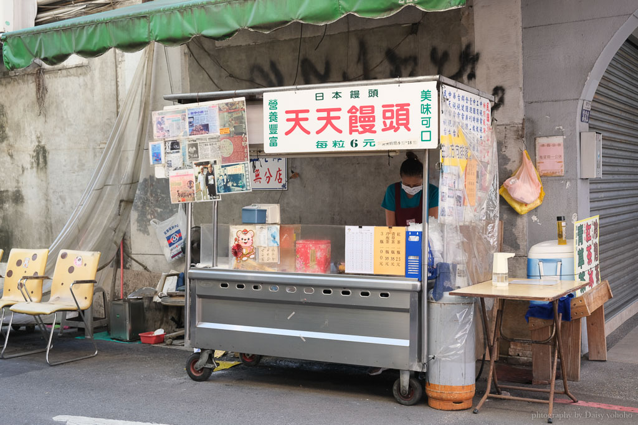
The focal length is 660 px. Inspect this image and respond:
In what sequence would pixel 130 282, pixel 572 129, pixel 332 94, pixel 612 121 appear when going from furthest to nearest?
pixel 130 282 → pixel 612 121 → pixel 572 129 → pixel 332 94

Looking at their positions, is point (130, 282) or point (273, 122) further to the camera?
point (130, 282)

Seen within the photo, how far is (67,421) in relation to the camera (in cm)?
491

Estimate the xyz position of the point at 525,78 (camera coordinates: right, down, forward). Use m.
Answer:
(2.01, -1.31, 6.39)

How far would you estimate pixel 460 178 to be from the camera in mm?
5211

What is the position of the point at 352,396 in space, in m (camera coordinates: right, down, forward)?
(0.28, 1.55, 5.51)

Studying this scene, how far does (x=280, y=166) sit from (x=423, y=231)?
309 cm

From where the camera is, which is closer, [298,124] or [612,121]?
[298,124]

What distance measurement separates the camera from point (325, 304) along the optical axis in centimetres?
540

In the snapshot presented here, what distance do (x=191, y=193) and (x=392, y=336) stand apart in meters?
2.18

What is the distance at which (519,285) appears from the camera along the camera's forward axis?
518 cm

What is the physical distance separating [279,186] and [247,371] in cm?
236

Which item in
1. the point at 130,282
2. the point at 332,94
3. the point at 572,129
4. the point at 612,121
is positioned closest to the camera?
the point at 332,94

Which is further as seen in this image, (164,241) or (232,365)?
(164,241)

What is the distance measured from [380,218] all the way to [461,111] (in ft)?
7.50

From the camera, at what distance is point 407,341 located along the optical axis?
16.8 feet

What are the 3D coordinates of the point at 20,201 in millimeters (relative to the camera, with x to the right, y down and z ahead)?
(-4428, -157, 9719)

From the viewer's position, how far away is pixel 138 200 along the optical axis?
8.67 metres

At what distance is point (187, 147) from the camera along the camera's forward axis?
230 inches

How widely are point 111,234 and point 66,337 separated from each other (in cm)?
138

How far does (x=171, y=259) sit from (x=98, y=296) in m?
1.42

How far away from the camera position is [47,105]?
30.9 ft

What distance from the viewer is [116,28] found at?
6.42m
